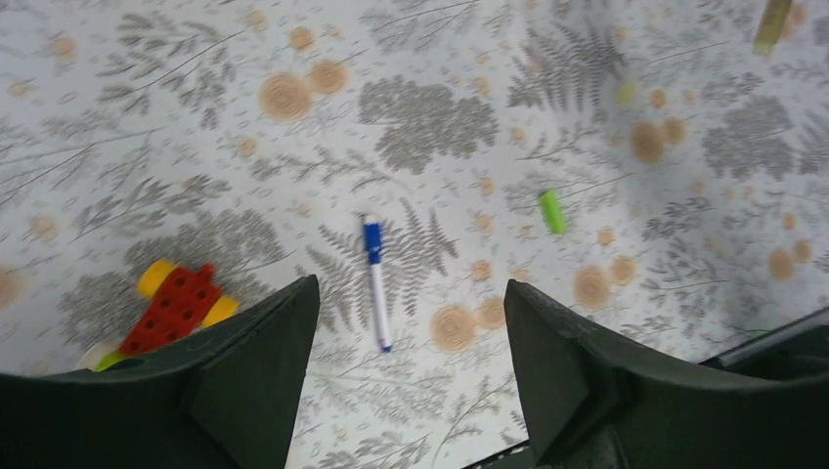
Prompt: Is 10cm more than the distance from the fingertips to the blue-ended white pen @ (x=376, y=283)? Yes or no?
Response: No

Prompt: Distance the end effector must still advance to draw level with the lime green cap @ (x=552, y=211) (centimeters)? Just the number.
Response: 19.0

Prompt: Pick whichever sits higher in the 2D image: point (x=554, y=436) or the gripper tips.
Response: The gripper tips

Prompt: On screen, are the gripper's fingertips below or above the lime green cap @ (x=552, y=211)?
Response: Below

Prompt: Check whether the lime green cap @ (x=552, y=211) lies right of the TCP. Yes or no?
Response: Yes

